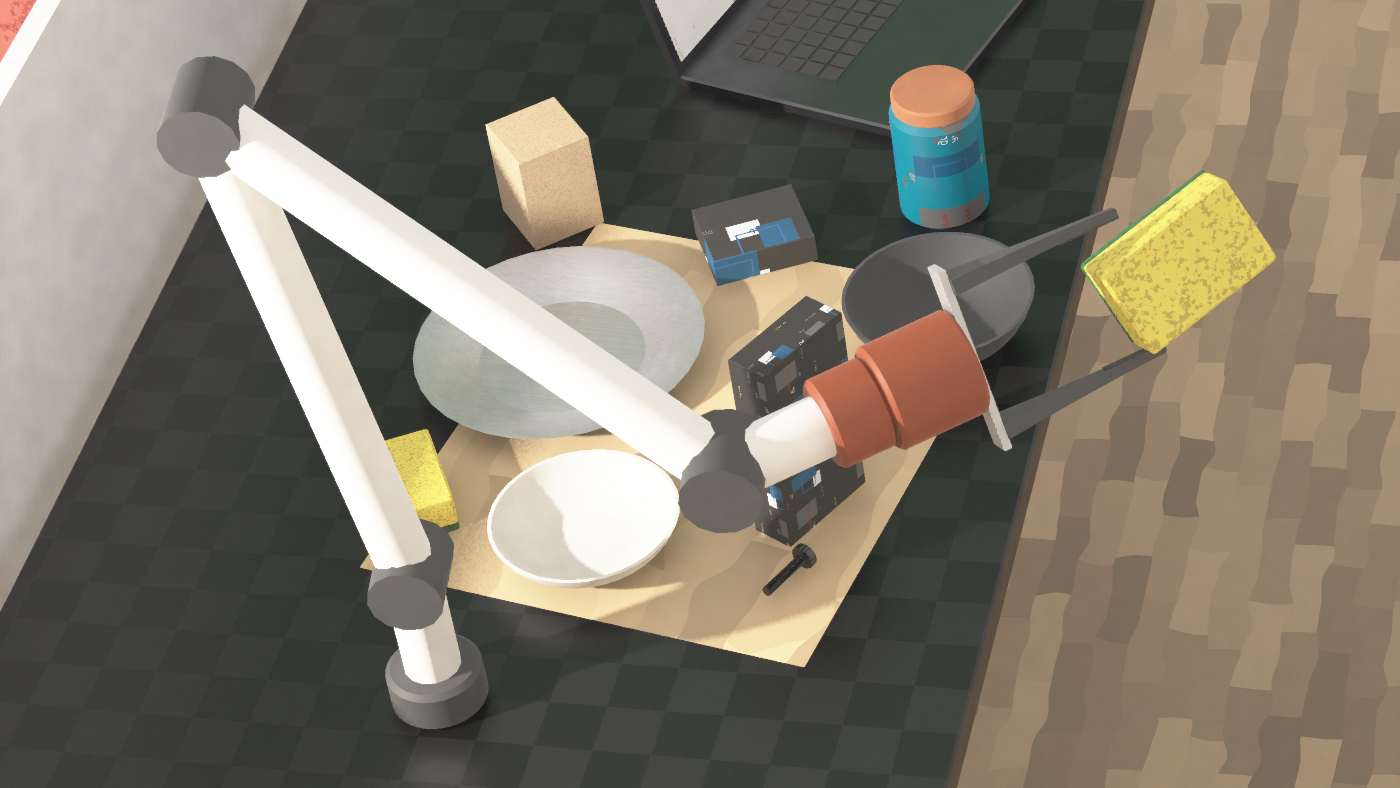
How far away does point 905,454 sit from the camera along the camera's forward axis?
3124 mm

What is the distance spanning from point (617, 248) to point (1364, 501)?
110.7 cm

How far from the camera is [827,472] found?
3061mm

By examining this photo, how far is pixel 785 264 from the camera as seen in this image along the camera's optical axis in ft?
10.853

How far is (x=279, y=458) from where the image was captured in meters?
3.216

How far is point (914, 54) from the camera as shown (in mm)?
3486

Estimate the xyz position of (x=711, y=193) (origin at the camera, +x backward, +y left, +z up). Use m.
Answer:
(-3.398, -0.010, 0.166)

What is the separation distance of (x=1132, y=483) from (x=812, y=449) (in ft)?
5.394

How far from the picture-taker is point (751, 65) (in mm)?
3505

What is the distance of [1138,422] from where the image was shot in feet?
14.052

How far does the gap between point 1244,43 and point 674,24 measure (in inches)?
55.75

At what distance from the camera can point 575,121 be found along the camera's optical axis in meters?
3.498

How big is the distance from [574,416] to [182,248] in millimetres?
439

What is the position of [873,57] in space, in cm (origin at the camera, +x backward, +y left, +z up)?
(-349.1, -14.8, 28.7)

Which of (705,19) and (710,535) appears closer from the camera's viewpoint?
(710,535)

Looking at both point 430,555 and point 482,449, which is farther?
point 482,449
